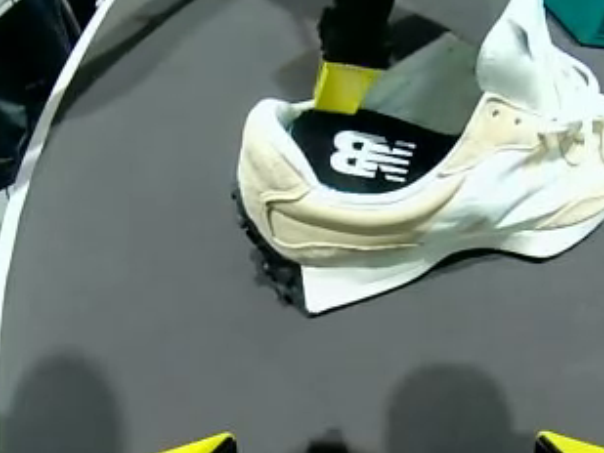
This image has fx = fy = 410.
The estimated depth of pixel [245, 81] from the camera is 15.2 inches.
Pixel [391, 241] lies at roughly 8.0 inches from the camera.
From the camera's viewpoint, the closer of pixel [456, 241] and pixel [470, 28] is pixel [456, 241].
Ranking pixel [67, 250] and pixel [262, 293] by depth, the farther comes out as pixel [67, 250].
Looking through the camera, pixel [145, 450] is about 8.7 inches away.
